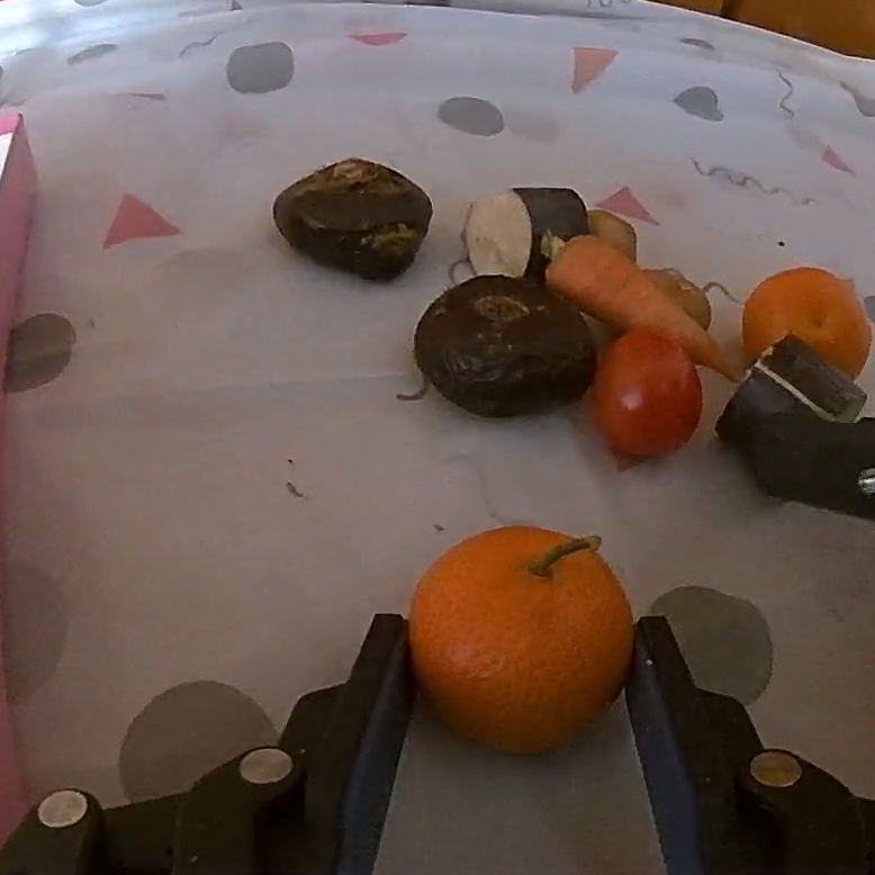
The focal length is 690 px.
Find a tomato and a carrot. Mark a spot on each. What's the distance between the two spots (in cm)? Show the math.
Tomato: pixel (643, 393), depth ≈ 15.9 cm
Carrot: pixel (587, 270), depth ≈ 17.7 cm
Offset in the image plane ≈ 3.6 cm
Depth offset = 17.7 - 15.9 = 1.8 cm
Total distance = √(offset in the image plane² + depth offset²) = √(3.6² + 1.8²) = 4.0 cm
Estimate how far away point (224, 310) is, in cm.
17.4
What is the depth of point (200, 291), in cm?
17.7
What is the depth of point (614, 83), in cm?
31.7
